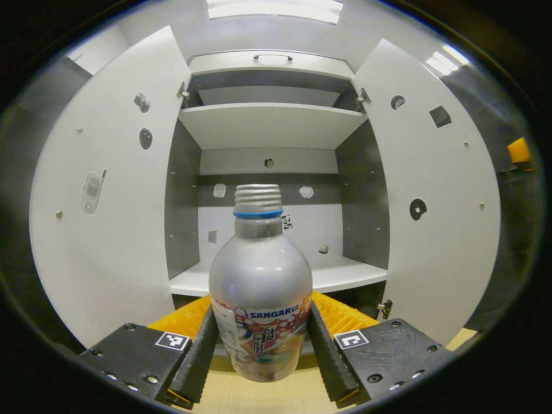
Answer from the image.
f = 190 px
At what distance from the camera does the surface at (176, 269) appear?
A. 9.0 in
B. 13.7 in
B

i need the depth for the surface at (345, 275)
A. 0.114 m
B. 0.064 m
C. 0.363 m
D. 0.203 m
C

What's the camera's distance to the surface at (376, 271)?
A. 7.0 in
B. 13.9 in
B

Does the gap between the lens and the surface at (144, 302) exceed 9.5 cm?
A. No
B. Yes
B

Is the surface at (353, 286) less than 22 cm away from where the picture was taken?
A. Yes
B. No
B

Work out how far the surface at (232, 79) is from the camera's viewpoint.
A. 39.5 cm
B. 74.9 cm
A

